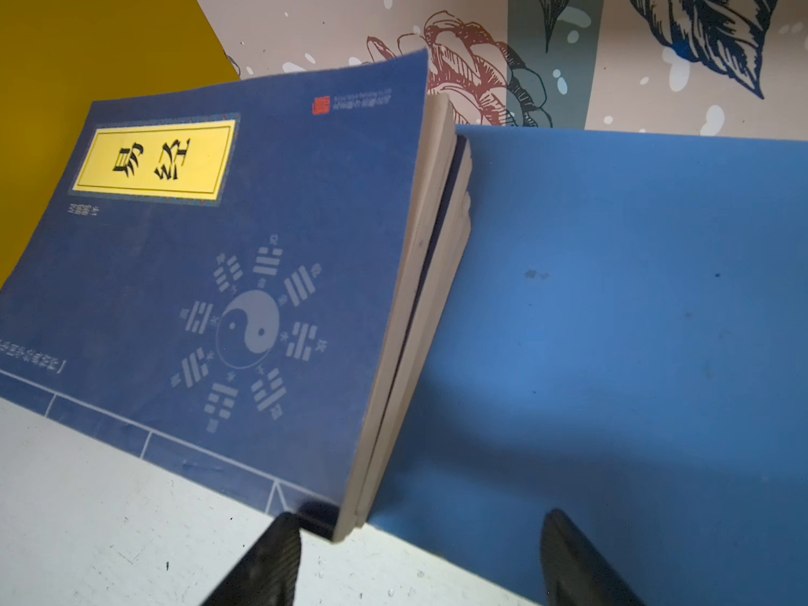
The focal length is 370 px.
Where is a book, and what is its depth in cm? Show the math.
Location: (212, 316)
Edges: (151, 462), (321, 72)
Span in pixels = √((321 − 151)² + (462 − 72)²) = 425 px
True span ≈ 14.0 cm
Distance = focal length × true span ÷ span in pixels = 370 × 14.0 ÷ 425 = 12.2 cm
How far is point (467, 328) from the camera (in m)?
0.152
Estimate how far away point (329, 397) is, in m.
0.109
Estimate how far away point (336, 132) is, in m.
0.127
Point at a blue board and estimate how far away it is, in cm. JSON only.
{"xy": [681, 377], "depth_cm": 12.6}
